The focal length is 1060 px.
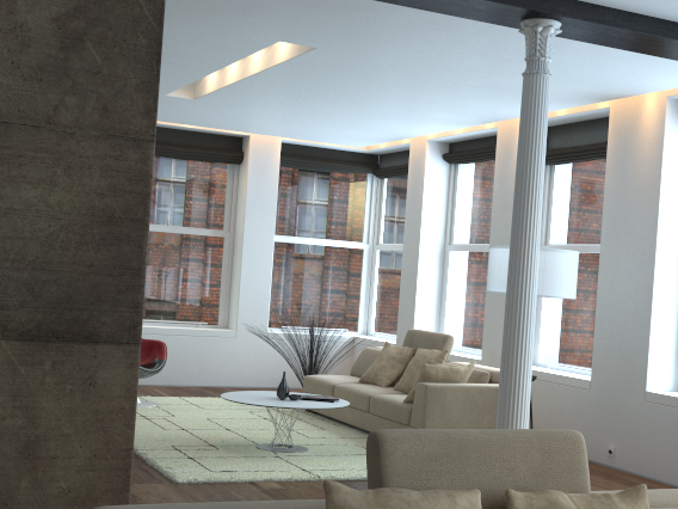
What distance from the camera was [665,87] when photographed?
7.95m

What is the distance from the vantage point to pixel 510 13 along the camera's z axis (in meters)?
5.76

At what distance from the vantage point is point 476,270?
11.3 meters

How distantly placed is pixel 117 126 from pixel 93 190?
34 centimetres

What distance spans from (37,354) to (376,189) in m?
8.95

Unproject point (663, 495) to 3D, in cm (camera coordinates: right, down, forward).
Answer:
(117, 87, 378)

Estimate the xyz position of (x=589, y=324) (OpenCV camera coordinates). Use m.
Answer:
(2.26, 0.63, 9.52)

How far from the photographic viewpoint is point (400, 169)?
12.9 metres

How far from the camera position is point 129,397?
5216 millimetres

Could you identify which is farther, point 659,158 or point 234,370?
point 234,370

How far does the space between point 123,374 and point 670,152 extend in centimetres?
503

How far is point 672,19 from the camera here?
6.02 m

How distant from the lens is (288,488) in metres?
6.91

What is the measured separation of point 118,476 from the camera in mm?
5197

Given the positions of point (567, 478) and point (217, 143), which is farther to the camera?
point (217, 143)

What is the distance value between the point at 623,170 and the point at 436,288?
3.61m

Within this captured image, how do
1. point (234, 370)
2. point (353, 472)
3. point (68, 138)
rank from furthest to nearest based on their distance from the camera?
point (234, 370) > point (353, 472) > point (68, 138)

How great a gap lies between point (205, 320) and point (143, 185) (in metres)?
7.64

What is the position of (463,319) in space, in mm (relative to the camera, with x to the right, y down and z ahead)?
(1361, 710, 11500)

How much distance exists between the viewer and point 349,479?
24.0 feet

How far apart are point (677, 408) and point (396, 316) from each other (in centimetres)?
534

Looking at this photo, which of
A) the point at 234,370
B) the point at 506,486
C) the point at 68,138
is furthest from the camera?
the point at 234,370
